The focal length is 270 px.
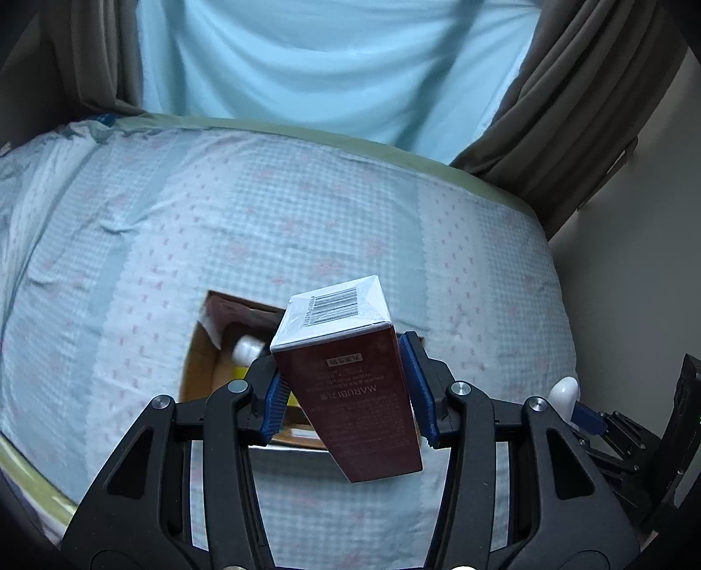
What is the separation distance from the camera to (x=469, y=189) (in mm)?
842

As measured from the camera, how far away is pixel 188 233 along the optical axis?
0.53m

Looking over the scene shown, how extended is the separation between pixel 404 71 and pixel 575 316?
104.9 centimetres

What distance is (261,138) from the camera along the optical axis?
28.45 inches

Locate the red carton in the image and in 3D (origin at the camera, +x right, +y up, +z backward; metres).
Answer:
(350, 386), at (0.000, -0.039, -0.087)

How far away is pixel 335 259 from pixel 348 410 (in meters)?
0.51

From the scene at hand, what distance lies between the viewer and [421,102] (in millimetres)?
776

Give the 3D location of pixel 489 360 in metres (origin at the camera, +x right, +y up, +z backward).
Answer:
(0.336, -0.213, -0.568)

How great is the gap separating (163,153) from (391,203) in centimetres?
71.6

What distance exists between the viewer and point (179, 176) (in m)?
0.59

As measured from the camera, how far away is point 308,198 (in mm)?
655

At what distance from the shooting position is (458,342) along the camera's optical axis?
0.57 metres

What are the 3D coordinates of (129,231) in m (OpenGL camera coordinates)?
(-0.544, 0.100, -0.483)

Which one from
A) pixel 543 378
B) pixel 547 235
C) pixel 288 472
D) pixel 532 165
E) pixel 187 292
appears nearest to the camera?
pixel 288 472

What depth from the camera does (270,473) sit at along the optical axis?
0.35m

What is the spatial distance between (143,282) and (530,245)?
1158 mm

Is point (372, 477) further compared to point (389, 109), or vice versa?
point (389, 109)

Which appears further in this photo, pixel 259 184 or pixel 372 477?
pixel 259 184
